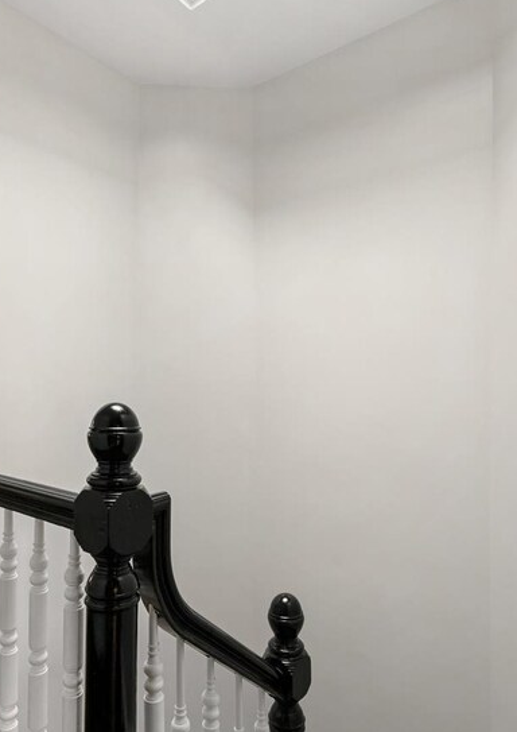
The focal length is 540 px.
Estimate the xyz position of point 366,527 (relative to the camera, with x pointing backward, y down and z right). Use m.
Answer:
(-2.46, 0.74, 0.49)

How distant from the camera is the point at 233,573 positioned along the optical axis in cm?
272

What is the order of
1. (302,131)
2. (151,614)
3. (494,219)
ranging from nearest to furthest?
(151,614), (494,219), (302,131)

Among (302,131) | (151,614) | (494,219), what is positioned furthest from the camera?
(302,131)

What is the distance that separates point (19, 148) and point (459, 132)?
5.84ft

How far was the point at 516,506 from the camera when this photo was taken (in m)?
2.05

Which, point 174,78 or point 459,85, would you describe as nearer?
point 459,85

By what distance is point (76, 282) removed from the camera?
93.7 inches

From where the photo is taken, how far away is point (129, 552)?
0.94m

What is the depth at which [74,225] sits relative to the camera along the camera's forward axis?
2.39m

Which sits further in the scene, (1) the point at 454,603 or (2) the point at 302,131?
(2) the point at 302,131

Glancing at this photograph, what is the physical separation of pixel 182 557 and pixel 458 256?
6.17 ft

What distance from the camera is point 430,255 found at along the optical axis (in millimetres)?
2355

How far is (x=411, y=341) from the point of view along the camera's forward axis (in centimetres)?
238

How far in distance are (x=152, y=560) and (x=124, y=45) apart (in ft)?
7.65

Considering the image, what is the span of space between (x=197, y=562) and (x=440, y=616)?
1.15m

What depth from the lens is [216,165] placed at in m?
2.82

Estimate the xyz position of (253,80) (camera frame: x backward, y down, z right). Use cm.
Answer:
(-284, -144, -4)

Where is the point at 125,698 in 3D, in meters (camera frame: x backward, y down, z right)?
(-0.95, 0.62, -0.25)

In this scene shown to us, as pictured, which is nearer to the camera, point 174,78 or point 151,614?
point 151,614

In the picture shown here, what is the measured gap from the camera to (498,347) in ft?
7.09

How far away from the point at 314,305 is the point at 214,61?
1245 mm

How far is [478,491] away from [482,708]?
2.83 feet
